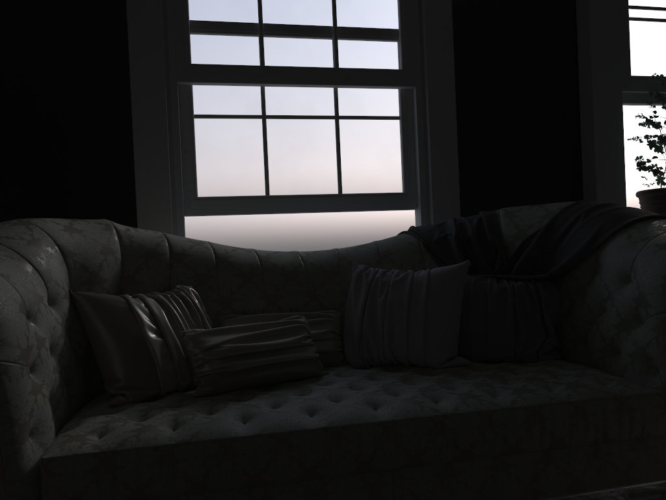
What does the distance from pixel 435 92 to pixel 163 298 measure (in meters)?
2.05

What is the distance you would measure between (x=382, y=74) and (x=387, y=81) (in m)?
0.05

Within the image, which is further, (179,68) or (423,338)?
(179,68)

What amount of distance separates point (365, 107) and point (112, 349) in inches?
82.0

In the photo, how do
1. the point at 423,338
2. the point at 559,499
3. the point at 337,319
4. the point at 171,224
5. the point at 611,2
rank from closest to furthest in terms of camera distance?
the point at 559,499, the point at 423,338, the point at 337,319, the point at 171,224, the point at 611,2

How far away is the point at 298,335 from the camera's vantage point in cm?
230

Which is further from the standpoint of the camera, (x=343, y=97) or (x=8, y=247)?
(x=343, y=97)

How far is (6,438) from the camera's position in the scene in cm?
153

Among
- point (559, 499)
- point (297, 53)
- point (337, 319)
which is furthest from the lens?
point (297, 53)

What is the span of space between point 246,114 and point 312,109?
382 mm

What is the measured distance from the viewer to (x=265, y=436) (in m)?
1.70

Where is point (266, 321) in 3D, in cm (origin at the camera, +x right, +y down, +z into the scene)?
(-29, 26, 251)

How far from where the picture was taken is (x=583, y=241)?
96.4 inches

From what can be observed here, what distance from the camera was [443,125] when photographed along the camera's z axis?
342 centimetres

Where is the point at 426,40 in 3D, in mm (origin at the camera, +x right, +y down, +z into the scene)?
(549, -1301, 3392)

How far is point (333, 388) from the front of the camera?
6.79 ft

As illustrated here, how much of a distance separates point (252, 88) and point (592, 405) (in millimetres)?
2400

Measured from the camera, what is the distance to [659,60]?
380cm

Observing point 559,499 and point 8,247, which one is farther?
point 8,247

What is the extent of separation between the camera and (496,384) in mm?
2036

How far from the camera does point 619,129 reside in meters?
3.71

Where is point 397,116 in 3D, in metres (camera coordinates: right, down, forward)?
(0.38, -0.87, 3.46)

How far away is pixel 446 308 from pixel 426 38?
1.80m
